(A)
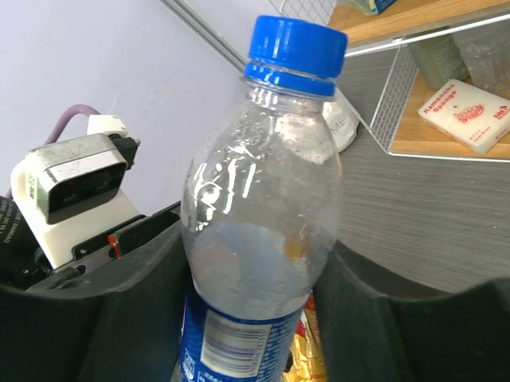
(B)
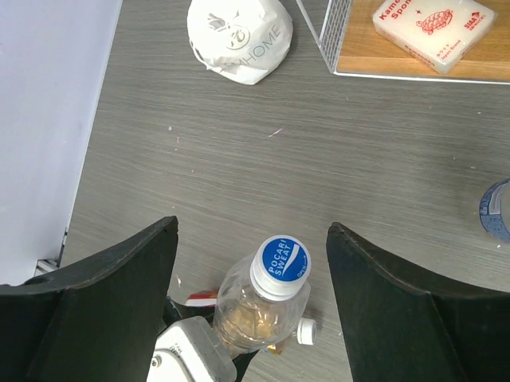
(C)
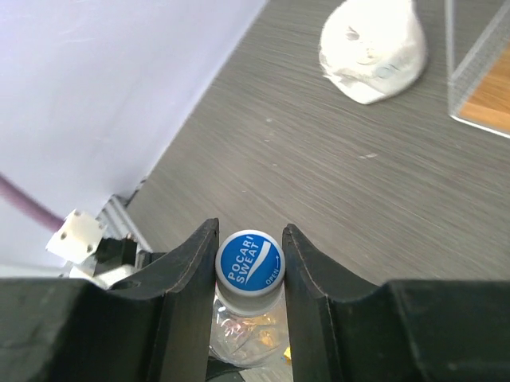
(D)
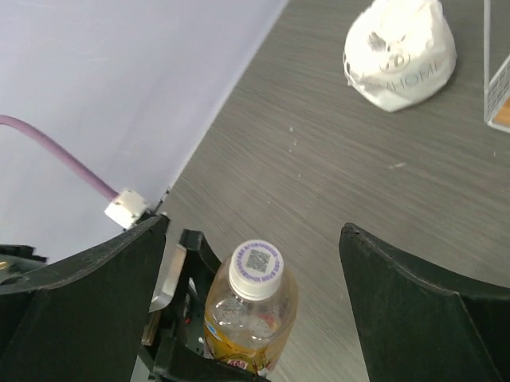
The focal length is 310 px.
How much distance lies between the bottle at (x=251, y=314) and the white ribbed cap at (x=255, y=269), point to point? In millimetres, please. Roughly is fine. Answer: 35 millimeters.
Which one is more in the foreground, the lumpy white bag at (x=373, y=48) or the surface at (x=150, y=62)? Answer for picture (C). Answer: The lumpy white bag at (x=373, y=48).
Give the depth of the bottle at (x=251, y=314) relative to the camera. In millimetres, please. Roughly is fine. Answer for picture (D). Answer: 186 millimeters.
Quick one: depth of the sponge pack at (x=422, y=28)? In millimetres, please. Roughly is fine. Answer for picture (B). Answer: 353 millimeters.
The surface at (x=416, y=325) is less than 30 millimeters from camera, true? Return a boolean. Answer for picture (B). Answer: False
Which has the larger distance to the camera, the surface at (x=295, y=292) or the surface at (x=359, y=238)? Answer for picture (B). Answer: The surface at (x=295, y=292).
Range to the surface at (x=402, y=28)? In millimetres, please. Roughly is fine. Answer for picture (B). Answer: 364 millimeters.
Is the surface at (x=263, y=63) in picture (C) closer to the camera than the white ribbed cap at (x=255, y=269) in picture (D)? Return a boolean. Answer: False
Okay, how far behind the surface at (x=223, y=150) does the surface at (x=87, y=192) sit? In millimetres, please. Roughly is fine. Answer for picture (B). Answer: 141 millimeters.
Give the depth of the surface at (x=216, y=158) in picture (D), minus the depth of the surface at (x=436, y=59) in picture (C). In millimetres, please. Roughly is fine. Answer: 227 millimeters.
